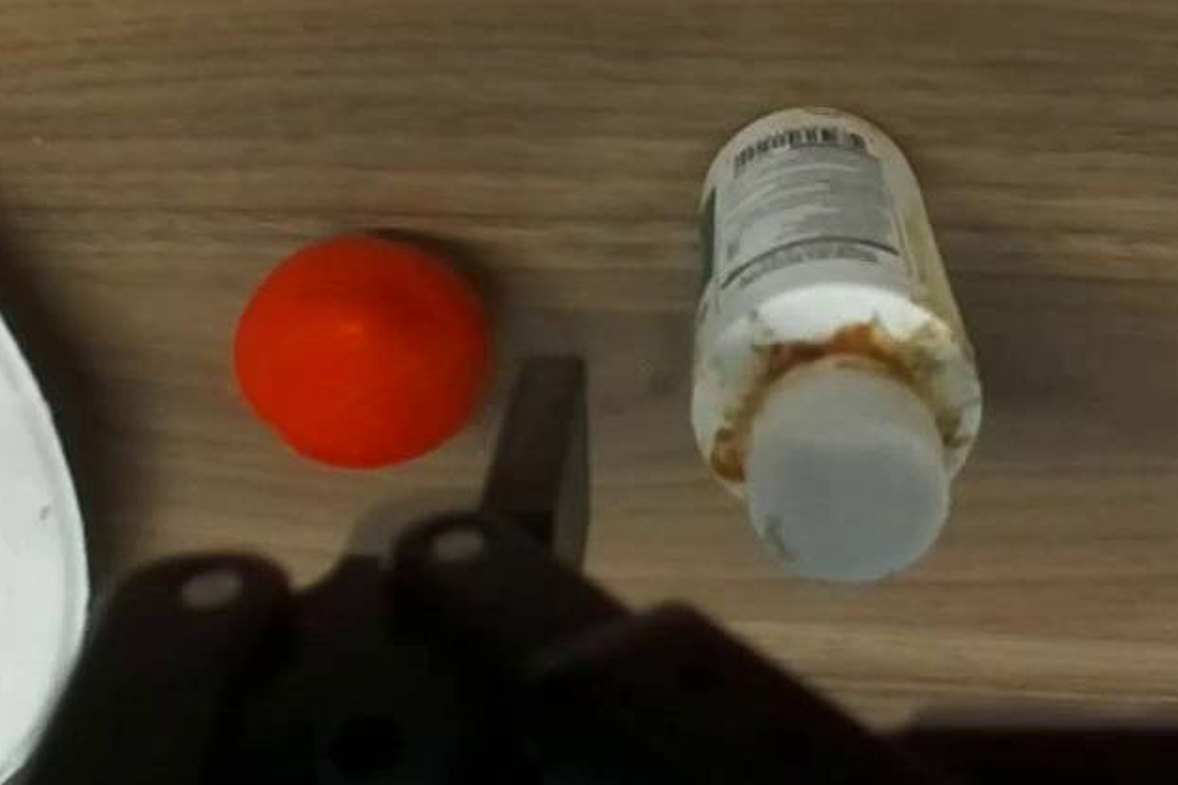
| required jaw opening for the bottle | 4.0 cm |
| the plushie distance to camera | 23.2 cm |
| the plushie span across | 4.5 cm |
